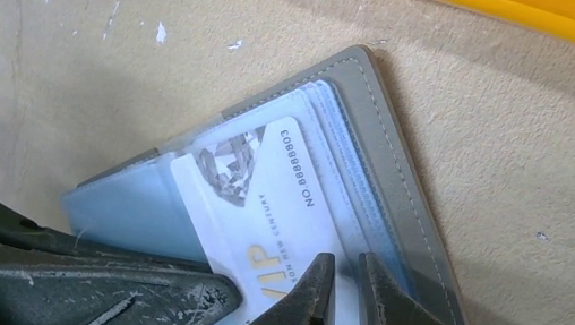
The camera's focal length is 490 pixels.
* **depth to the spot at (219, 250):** 176 mm
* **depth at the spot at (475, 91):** 129 mm
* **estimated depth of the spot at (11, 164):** 280 mm
